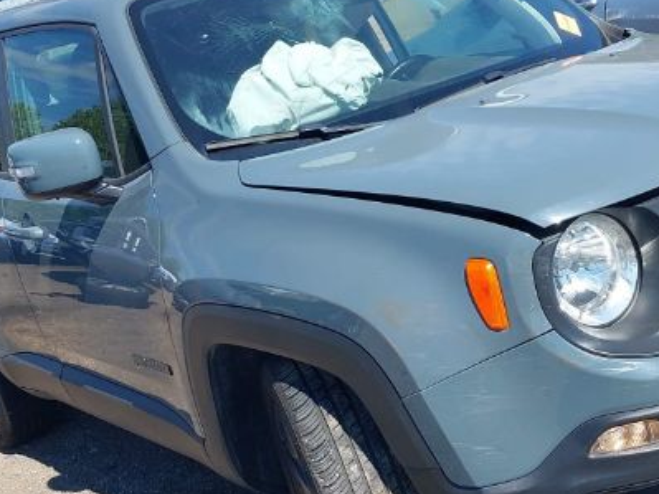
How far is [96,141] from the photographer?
3.86 meters

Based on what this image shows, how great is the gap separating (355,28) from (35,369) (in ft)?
6.22

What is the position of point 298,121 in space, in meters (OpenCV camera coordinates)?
(-0.09, -0.36, 3.52)

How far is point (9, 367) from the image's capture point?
5062mm

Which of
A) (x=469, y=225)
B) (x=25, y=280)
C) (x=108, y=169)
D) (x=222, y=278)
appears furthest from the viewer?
(x=25, y=280)

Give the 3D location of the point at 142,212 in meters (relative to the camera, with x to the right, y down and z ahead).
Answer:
(-0.54, -0.10, 3.58)

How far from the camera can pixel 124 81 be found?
3715mm

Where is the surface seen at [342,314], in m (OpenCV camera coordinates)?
(0.03, 0.16, 2.79)

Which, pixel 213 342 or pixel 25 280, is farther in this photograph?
pixel 25 280

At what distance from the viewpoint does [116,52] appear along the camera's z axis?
377 centimetres

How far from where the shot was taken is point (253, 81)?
3672mm

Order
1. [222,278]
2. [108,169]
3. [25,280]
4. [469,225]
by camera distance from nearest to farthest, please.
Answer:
1. [469,225]
2. [222,278]
3. [108,169]
4. [25,280]

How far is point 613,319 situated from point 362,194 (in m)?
0.66

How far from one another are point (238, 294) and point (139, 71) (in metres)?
0.93

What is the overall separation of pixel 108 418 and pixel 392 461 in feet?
5.47

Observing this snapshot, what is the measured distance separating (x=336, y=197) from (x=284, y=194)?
20 centimetres

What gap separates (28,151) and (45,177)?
90mm

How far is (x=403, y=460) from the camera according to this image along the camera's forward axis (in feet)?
9.12

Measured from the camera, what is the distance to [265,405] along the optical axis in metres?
3.35

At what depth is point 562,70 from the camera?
356 centimetres

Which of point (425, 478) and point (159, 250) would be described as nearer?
point (425, 478)

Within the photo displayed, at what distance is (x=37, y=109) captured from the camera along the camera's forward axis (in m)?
4.40

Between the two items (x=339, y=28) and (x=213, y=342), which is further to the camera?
(x=339, y=28)
